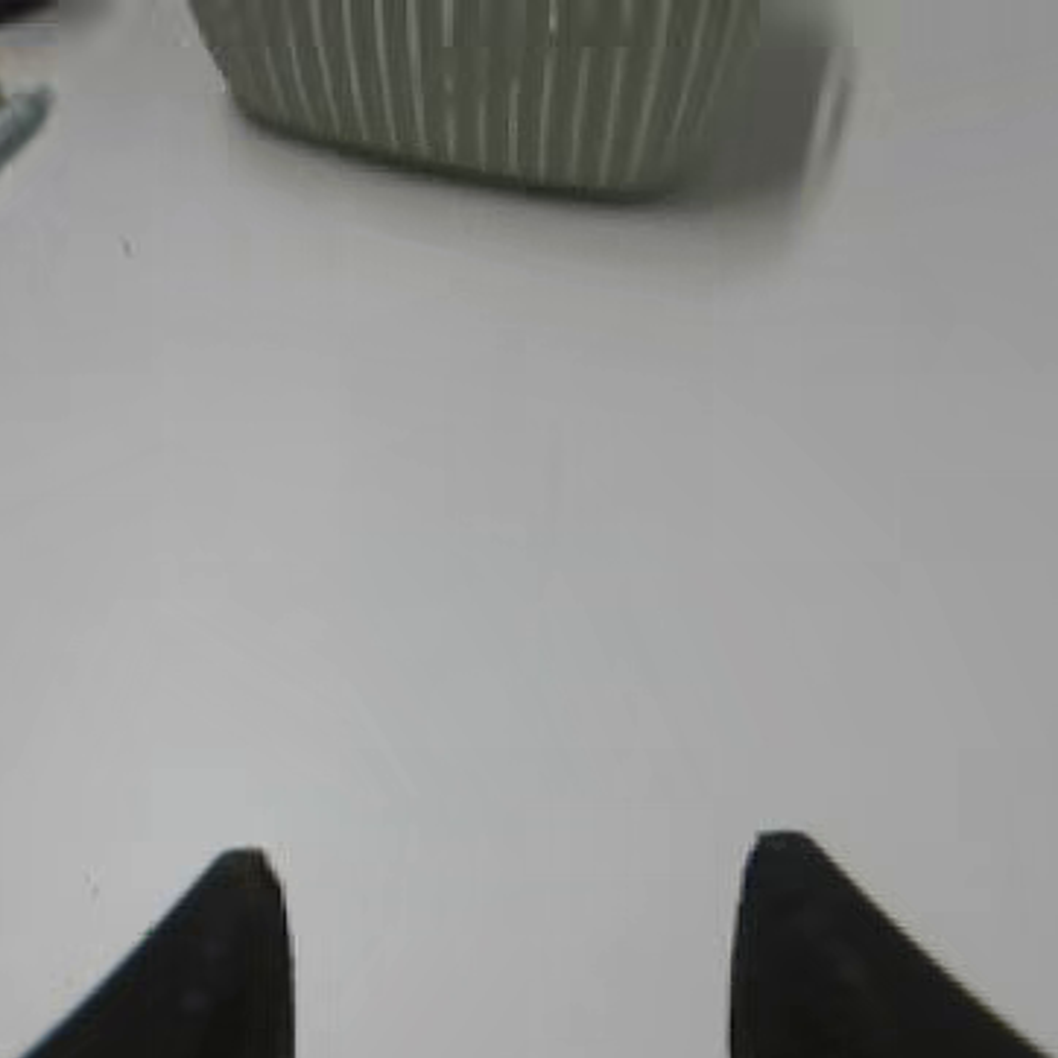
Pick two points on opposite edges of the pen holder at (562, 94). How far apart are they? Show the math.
Actual span ≈ 17.3 cm
Edges: (235, 97), (723, 97)
Apparent span = 723 − 235 = 488 px
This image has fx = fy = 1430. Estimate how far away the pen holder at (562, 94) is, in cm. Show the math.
Distance = focal length × actual span / apparent span = 1430 × 17.3 / 488 = 50.7 cm
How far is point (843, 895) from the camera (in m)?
0.10
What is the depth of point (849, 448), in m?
0.45
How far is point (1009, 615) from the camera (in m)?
0.42
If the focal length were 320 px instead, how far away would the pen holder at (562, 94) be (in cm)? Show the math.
Distance = focal length × actual span / apparent span = 320 × 17.3 / 488 = 11.3 cm
